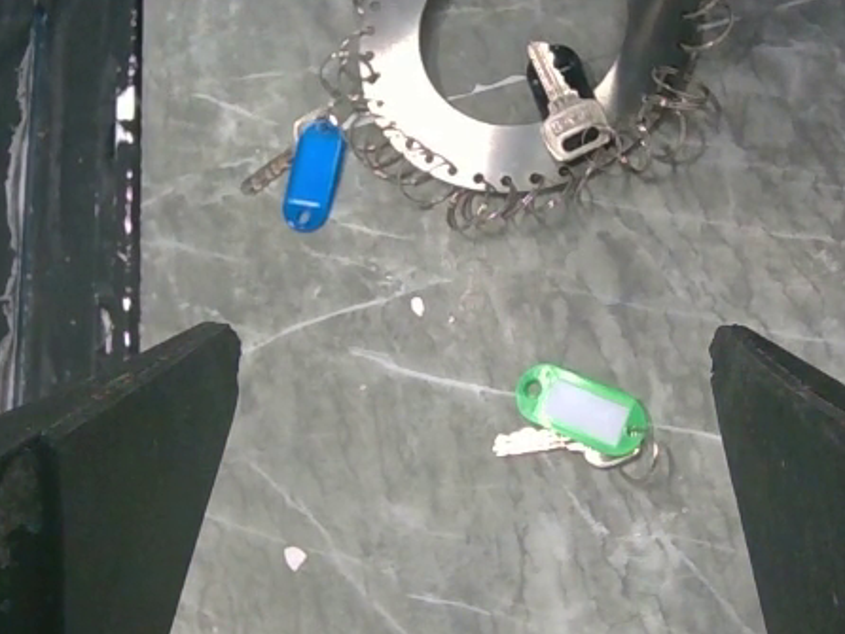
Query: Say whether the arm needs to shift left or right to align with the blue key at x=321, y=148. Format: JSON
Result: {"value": "left"}
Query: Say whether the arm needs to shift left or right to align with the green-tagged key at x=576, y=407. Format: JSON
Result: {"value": "right"}
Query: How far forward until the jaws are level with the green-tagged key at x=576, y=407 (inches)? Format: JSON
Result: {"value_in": 2.4}
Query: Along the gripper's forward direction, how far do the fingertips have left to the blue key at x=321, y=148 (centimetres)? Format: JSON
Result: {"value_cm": 17.5}
